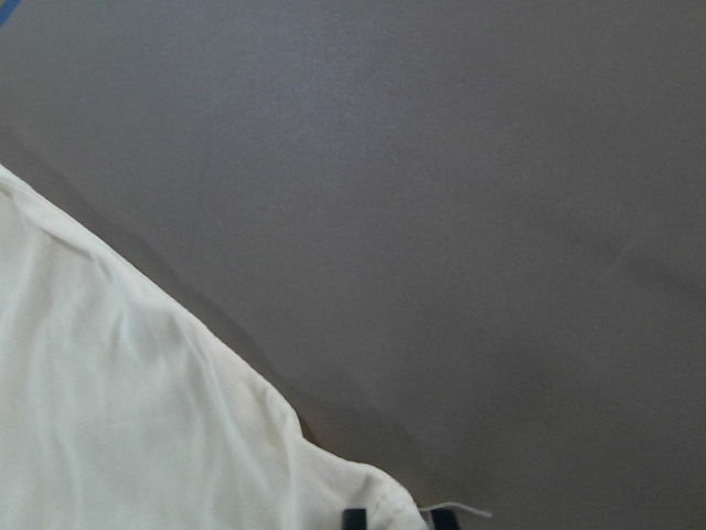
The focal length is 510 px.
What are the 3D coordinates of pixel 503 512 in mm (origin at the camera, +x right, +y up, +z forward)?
(46, -77, 158)

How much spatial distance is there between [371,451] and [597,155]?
12.5cm

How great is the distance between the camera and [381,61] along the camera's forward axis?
7.91 inches

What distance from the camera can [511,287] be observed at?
0.558 feet

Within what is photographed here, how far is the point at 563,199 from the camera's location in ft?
0.559

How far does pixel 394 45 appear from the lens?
0.658 ft

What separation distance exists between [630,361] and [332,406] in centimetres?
9.8

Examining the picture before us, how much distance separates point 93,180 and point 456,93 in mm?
167

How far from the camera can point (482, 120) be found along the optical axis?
184 mm

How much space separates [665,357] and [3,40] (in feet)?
1.119

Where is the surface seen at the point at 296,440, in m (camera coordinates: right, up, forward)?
(-0.020, -0.061, 0.177)

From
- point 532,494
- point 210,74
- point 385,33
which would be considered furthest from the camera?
point 210,74

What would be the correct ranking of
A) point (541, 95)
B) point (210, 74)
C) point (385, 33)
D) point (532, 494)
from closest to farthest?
point (532, 494) < point (541, 95) < point (385, 33) < point (210, 74)

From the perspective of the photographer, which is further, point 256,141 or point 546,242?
point 256,141

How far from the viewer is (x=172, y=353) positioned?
20.1 cm

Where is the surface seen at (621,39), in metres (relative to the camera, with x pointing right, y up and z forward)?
(0.092, 0.077, 0.174)

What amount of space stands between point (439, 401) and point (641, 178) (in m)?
0.098

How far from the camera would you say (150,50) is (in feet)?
0.785

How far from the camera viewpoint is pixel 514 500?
15.7 centimetres

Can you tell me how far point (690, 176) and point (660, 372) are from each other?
0.062m

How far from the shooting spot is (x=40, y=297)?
22.7 cm

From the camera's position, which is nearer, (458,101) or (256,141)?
(458,101)
